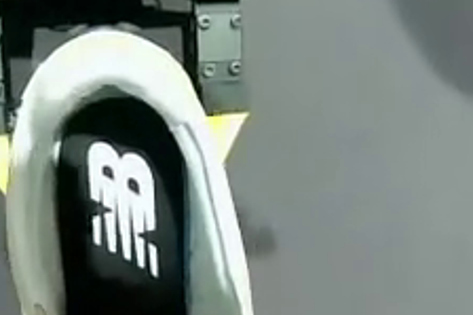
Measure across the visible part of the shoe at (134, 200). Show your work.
Physical span ~ 7.7 cm
Endpoints: (7, 224), (227, 183)
Apparent span = sqrt((227 - 7)**2 + (224 - 183)**2) = 224 px
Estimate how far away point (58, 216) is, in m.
0.19
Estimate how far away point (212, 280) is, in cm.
15.4
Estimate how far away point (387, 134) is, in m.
0.27
